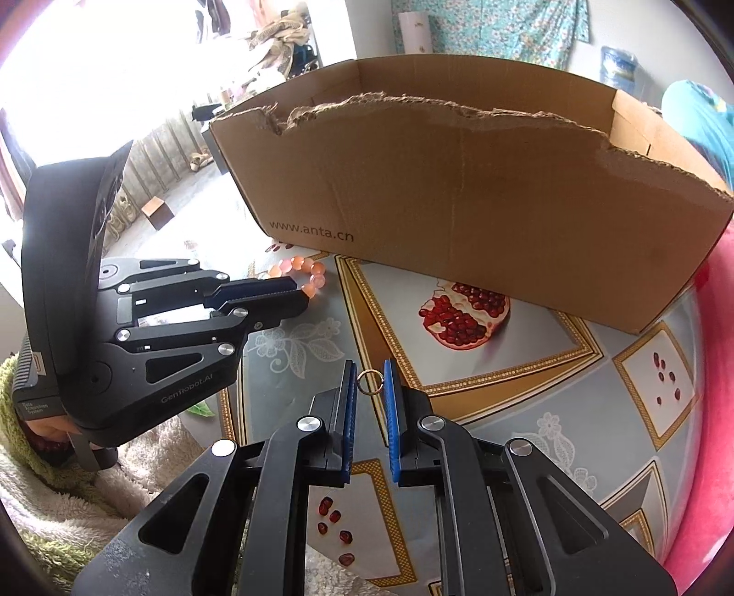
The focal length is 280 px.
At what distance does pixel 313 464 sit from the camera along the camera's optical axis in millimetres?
67

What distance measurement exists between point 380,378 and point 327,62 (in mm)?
2000

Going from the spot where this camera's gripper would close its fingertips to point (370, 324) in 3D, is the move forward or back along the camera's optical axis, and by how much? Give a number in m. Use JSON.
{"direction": "forward", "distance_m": 0.027}

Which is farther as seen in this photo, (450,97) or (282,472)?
(450,97)

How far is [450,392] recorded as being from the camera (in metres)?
0.128

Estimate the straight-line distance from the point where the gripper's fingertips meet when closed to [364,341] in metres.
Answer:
0.027

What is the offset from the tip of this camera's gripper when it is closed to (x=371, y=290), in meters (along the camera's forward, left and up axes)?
(0.040, 0.003, 0.043)

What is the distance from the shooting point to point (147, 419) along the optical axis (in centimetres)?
7.0

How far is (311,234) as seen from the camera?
7.24 inches

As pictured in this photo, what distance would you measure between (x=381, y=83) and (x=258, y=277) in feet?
0.829

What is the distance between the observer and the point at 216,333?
0.372 ft

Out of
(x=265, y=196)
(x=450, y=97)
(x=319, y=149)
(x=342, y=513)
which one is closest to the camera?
(x=342, y=513)

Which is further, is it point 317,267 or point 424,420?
point 317,267

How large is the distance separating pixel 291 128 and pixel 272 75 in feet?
5.681

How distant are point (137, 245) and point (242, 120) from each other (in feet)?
6.403

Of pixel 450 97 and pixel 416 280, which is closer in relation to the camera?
pixel 416 280

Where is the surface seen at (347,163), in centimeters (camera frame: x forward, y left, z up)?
(12.3, 1.4, 6.6)

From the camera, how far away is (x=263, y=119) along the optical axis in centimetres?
11.4

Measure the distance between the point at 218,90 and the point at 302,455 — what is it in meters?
2.836

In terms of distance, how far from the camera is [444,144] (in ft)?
0.311

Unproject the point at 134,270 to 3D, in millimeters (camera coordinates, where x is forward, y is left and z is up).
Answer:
(125, 147, 19)

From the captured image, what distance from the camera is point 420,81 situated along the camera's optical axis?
233 millimetres

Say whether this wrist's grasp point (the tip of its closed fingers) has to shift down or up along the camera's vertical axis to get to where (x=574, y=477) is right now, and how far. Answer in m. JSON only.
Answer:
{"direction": "down", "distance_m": 0.045}

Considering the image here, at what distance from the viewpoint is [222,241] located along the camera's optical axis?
0.235 m

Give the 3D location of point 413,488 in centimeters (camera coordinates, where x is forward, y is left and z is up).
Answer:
(10.3, -1.6, -8.1)

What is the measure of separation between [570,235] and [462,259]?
6.0 cm

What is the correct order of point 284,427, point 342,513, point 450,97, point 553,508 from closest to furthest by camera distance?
point 553,508, point 284,427, point 342,513, point 450,97
